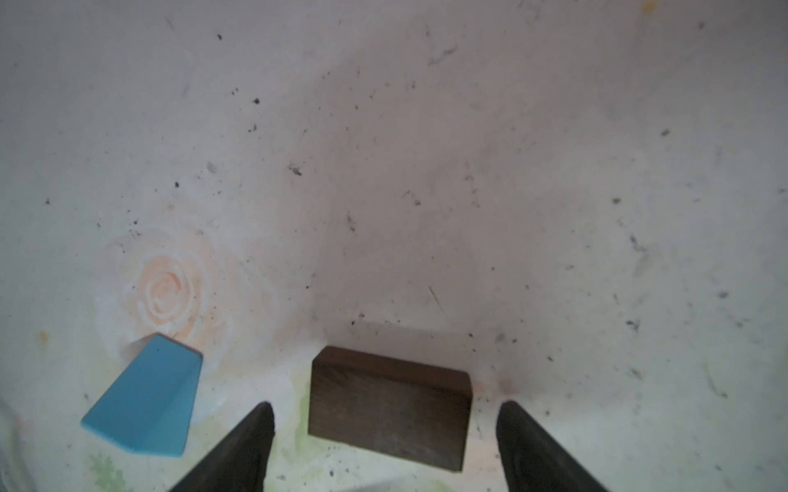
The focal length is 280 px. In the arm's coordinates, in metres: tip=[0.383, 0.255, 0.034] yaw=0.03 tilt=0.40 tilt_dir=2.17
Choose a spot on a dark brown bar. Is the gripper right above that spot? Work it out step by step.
Dark brown bar: pixel (390, 396)
Where the gripper would land: (387, 404)
Offset right in the image: about 0.001 m
Offset up in the image: about 0.003 m
Image right, in the arm's axes = (cos(yaw), sin(yaw)) = (cos(0.03), sin(0.03)) = (1.000, 0.030)
Image up, in the arm's axes = (-sin(yaw), cos(yaw)) = (-0.030, 1.000)
Move = offset right * image right + offset up * image up = 0.001 * (1.000, 0.030) + 0.003 * (-0.030, 1.000) = (0.001, 0.003) m
Goal = tip + move = (0.383, 0.255) + (0.001, 0.003) = (0.384, 0.258) m
Distance to move = sqrt(0.001^2 + 0.003^2) = 0.003 m
Lined up (within 0.02 m)? 0.003 < 0.02, so yes
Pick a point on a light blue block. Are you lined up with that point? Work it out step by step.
Light blue block: pixel (148, 400)
Where the gripper would land: (387, 404)
Offset right in the image: about -0.103 m
Offset up in the image: about -0.009 m
Image right, in the arm's axes = (cos(yaw), sin(yaw)) = (cos(0.03), sin(0.03)) = (1.000, 0.030)
Image up, in the arm's axes = (-sin(yaw), cos(yaw)) = (-0.030, 1.000)
Move = offset right * image right + offset up * image up = -0.103 * (1.000, 0.030) + (-0.009) * (-0.030, 1.000) = (-0.103, -0.012) m
Goal = tip + move = (0.383, 0.255) + (-0.103, -0.012) = (0.280, 0.243) m
Distance to move = sqrt((-0.103)^2 + (-0.012)^2) = 0.104 m
Lined up (within 0.02 m)? 0.104 >= 0.02, so no
